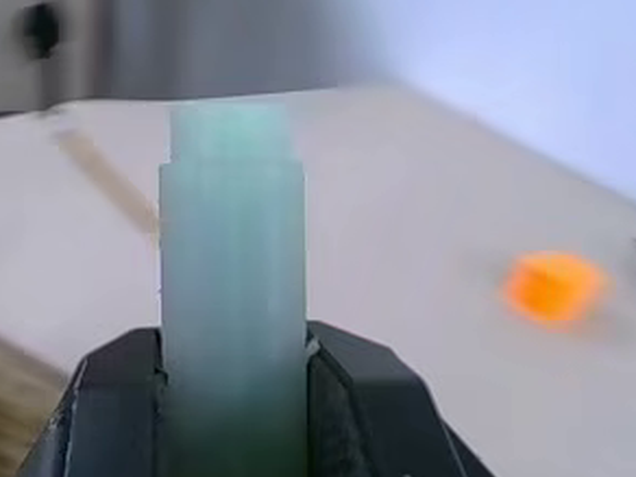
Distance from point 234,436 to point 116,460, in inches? 0.8 in
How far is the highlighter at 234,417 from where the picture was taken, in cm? 8.6 cm
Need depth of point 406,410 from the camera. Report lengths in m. 0.078 m
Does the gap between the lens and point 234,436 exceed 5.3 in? No
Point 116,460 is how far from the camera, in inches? 2.6 in
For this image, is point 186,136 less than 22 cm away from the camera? Yes
